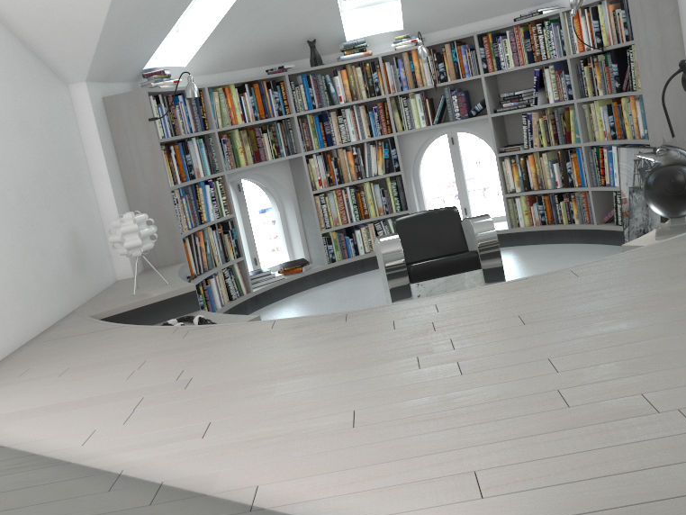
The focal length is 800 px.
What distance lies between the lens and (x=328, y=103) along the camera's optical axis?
7648 mm

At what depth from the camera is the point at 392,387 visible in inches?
100

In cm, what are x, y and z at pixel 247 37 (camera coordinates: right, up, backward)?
(-87, 199, -716)

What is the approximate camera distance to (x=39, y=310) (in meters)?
4.64

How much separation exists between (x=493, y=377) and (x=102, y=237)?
13.4ft

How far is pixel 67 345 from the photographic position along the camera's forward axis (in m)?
4.14

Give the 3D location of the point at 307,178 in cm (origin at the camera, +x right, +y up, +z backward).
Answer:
(-34, 75, -760)

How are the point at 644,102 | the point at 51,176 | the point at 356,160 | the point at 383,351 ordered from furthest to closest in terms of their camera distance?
1. the point at 356,160
2. the point at 644,102
3. the point at 51,176
4. the point at 383,351

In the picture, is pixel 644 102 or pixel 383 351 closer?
pixel 383 351

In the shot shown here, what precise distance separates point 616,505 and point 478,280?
13.2 ft

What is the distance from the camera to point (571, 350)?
2535 millimetres

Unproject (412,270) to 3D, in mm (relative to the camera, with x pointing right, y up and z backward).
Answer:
(488, -90, -5583)

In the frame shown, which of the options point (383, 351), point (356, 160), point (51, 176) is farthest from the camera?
point (356, 160)

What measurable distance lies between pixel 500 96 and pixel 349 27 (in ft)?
5.35

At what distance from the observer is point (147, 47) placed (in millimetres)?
6194

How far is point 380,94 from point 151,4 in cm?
278

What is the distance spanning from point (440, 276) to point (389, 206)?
2385mm

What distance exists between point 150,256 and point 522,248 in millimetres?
3410

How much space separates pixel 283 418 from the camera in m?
2.48

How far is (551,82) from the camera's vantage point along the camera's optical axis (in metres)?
7.03

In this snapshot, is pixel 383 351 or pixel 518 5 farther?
pixel 518 5

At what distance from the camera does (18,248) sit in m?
4.53

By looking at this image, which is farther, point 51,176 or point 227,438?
point 51,176
